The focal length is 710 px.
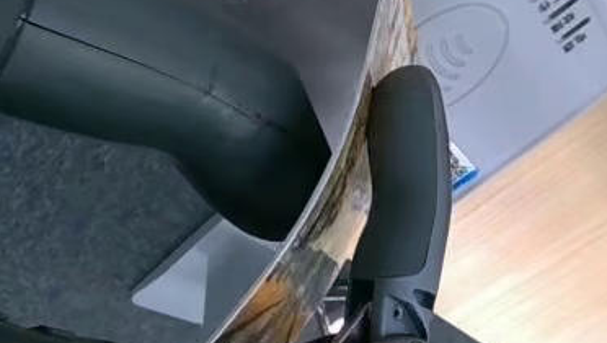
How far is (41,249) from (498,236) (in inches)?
44.70

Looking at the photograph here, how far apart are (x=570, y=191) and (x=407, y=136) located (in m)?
0.15

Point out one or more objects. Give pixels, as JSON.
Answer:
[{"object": "ID card", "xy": [351, 188]}]

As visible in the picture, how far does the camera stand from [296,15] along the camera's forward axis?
0.15 metres

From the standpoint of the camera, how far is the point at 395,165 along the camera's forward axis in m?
0.13

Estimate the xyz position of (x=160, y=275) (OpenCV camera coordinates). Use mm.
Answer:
(-272, 200, 1354)

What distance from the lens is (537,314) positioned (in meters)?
0.32

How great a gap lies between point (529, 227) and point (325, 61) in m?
0.15

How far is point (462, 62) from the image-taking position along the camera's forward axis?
0.17 meters

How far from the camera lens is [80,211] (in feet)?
4.02

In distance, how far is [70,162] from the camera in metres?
1.15

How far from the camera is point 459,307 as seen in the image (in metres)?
0.30

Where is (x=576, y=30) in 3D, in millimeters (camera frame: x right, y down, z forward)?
(65, -33, 166)

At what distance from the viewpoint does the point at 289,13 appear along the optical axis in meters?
0.15
